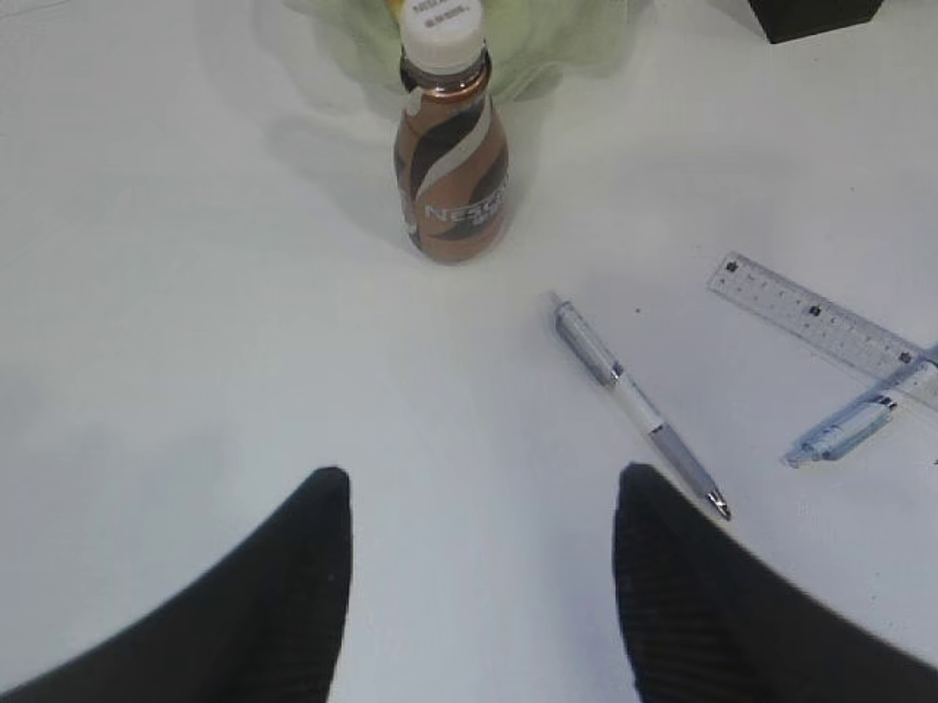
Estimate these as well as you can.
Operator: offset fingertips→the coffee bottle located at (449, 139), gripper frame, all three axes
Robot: About 0.013 m to the left, 0.037 m up and 0.221 m forward.
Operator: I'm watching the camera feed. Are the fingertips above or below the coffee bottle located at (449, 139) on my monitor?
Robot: In the 2D image, the fingertips are below the coffee bottle located at (449, 139).
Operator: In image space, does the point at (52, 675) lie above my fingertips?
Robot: No.
